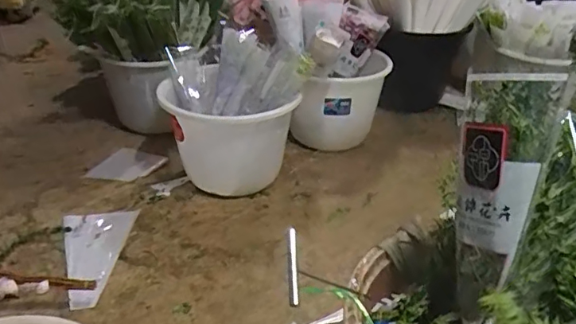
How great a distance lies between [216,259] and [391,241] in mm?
987

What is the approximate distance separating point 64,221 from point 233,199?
30.20 inches

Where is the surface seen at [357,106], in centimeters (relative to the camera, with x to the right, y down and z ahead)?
(38.1, -30.5, 286.8)

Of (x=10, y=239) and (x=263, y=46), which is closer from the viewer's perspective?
(x=10, y=239)

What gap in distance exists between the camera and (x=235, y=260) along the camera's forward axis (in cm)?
214.3

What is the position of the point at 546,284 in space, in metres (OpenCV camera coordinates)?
(0.552, 0.262, 1.103)

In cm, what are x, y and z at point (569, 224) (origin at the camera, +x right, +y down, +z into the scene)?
(59.3, 13.2, 108.8)

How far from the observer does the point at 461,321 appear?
1.148 meters

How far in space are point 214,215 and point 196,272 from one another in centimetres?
38.4

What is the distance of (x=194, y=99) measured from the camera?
2761 mm

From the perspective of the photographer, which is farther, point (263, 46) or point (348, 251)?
point (263, 46)

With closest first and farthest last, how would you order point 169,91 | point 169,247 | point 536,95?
point 536,95 < point 169,247 < point 169,91

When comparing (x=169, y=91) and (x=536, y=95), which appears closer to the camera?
(x=536, y=95)

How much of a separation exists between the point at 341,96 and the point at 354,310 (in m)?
1.793

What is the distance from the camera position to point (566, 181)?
3.721 ft

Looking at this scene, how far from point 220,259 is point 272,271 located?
0.234 metres

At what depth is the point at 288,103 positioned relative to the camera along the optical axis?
7.923 feet

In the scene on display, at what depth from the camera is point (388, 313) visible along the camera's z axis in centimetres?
131.9

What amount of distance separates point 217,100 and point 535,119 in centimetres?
211.6

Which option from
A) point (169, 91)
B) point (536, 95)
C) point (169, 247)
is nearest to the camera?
point (536, 95)

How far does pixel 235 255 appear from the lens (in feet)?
7.066

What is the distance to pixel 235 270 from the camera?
6.932 ft

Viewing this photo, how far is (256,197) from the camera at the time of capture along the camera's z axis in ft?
8.619
